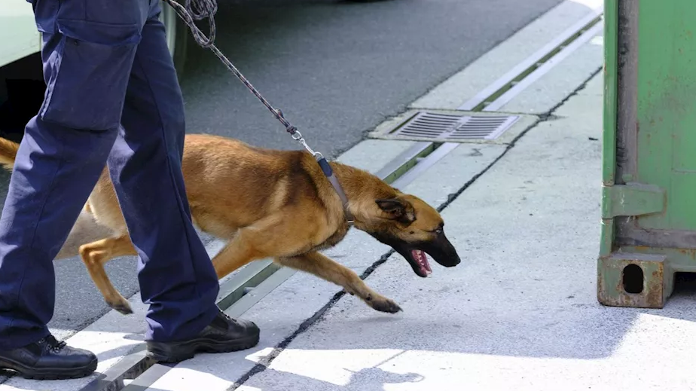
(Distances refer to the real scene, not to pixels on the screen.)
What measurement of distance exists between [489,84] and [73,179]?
27.7ft

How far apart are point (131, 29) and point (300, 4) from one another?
1311 centimetres

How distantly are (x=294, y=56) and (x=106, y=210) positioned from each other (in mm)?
7987

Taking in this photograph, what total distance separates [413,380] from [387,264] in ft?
7.08

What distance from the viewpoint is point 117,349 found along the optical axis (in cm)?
856

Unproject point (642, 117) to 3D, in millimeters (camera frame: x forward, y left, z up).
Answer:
(8942, -952, 253)

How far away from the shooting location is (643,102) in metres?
8.92

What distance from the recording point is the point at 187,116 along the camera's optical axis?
14.3 metres

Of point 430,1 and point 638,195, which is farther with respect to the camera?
point 430,1

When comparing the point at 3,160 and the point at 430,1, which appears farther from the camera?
the point at 430,1

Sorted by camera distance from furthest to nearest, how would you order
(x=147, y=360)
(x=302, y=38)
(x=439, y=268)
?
(x=302, y=38) > (x=439, y=268) > (x=147, y=360)

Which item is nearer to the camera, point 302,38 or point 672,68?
point 672,68

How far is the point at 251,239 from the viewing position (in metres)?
9.03

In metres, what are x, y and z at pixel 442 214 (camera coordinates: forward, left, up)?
(11.22, -0.38, -0.08)

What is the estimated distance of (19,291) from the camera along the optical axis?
766 cm

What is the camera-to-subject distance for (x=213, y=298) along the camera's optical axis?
27.3ft

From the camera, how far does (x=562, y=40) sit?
17879 mm

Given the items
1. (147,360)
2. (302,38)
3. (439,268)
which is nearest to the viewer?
(147,360)

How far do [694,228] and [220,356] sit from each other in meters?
1.69

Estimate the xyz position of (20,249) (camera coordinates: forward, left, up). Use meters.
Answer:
(7.59, 0.90, -0.15)

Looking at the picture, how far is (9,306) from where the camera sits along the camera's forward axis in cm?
775

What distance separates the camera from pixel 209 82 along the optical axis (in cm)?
1595

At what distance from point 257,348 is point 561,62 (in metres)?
8.53
